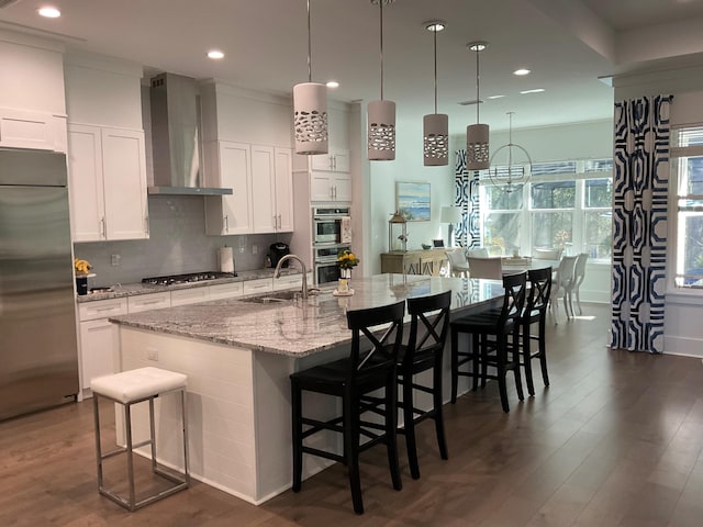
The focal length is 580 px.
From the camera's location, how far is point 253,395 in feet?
9.62

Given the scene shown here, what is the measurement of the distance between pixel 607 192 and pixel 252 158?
231 inches

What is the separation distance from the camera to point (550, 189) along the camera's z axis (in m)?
9.66

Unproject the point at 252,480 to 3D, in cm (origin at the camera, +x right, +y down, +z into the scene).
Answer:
(-52, 113, 299)

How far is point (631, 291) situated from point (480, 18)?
345cm

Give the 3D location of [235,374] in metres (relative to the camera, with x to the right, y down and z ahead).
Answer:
(-0.60, 0.58, 3.00)

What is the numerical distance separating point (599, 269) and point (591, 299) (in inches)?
19.8

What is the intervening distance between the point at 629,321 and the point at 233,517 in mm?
4821

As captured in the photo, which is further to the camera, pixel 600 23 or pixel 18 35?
pixel 600 23

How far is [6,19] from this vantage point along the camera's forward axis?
13.1 feet

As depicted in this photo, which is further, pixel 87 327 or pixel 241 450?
pixel 87 327

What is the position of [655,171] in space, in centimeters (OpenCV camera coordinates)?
(305, -92, 580)

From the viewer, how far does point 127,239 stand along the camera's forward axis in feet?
17.4

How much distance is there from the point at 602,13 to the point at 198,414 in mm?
4579

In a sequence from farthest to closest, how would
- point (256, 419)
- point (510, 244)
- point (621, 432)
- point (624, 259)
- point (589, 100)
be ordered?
point (510, 244)
point (589, 100)
point (624, 259)
point (621, 432)
point (256, 419)

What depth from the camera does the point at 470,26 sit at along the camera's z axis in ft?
14.1

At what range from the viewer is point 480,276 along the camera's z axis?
7180 millimetres

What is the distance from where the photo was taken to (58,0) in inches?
143

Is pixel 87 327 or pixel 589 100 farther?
pixel 589 100

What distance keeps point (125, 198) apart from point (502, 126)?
255 inches

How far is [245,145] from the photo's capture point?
625 cm

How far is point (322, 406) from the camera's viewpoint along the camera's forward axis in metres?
3.33

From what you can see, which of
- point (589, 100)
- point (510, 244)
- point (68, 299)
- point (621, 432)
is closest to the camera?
point (621, 432)
